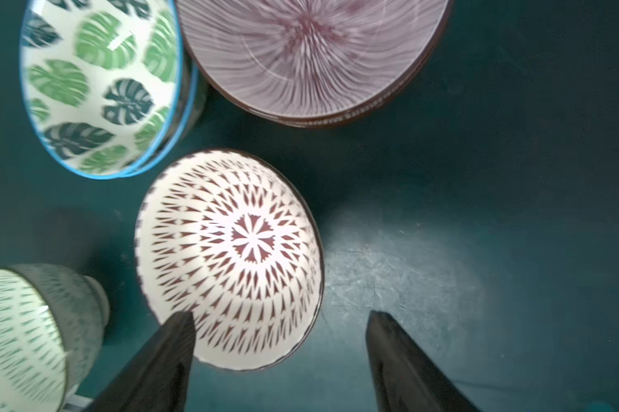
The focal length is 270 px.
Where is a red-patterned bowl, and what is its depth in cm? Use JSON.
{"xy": [313, 19], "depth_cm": 15.3}
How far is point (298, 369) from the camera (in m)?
0.201
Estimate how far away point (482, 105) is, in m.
0.159
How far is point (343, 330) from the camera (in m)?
0.190
